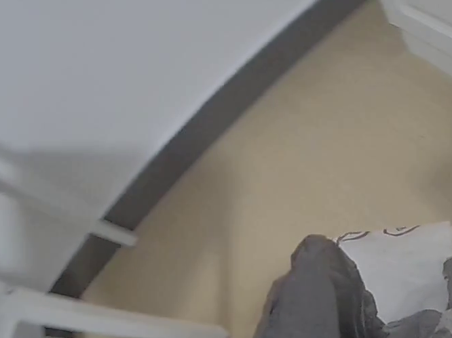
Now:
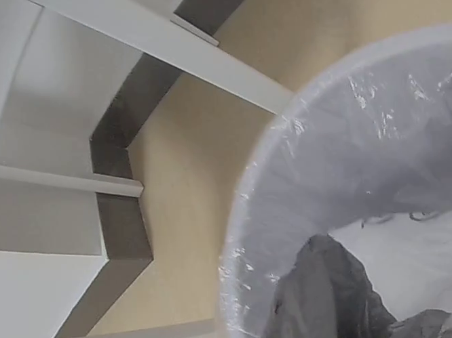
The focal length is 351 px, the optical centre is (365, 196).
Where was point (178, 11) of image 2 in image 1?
[104, 218]
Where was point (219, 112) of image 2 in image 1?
[138, 299]
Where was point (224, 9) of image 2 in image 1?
[142, 212]
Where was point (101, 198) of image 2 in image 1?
out of view
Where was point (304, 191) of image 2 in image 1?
out of view
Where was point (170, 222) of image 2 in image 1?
out of view
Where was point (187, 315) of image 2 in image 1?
out of view
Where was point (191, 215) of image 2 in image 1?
out of view
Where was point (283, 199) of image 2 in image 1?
out of view
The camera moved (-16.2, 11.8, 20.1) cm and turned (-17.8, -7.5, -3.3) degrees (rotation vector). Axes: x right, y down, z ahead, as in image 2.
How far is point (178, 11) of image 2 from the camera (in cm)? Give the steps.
In image 1: (104, 218)
Lens distortion: too large to triangulate
Depth ≈ 52.9 cm
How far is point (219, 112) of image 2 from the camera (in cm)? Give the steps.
In image 1: (138, 299)
Lens distortion: too large to triangulate
Depth ≈ 56.5 cm
